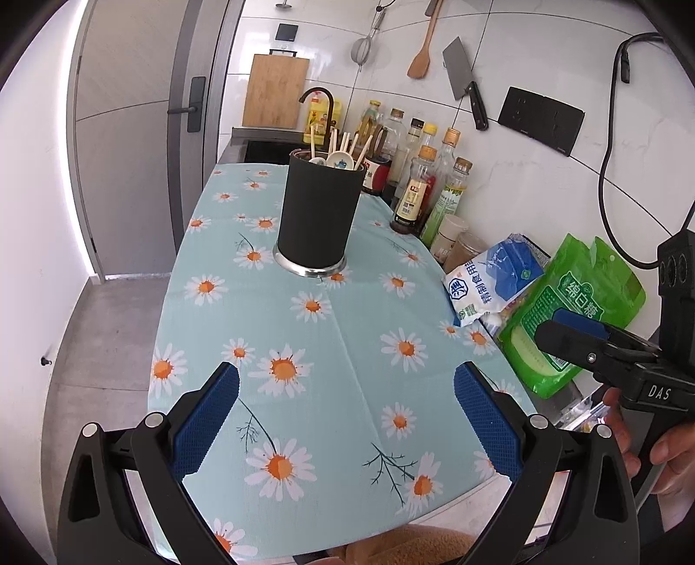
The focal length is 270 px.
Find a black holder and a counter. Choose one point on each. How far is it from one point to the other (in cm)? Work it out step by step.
Black holder: pixel (319, 215), depth ≈ 34.2 cm
Counter: pixel (348, 348), depth ≈ 31.4 cm
Difference in the image plane ≈ 17.1 cm
Depth difference = 34.2 - 31.4 = 2.8 cm
Total distance = √(difference in the image plane² + depth difference²) = √(17.1² + 2.8²) = 17.3 cm
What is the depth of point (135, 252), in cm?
123.7
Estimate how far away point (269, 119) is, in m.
1.014
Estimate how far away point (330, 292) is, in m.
0.381
